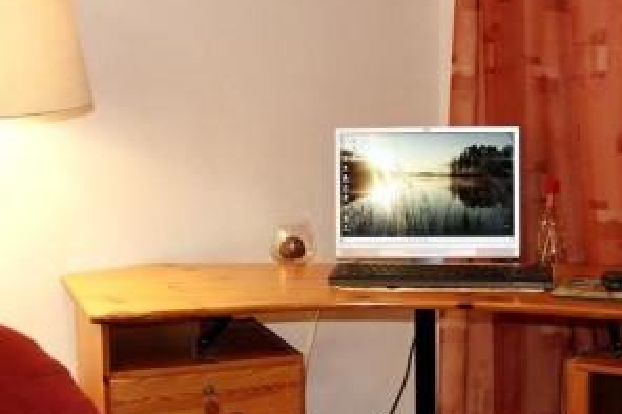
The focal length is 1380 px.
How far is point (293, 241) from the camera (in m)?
3.13
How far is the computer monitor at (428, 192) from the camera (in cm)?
300.4
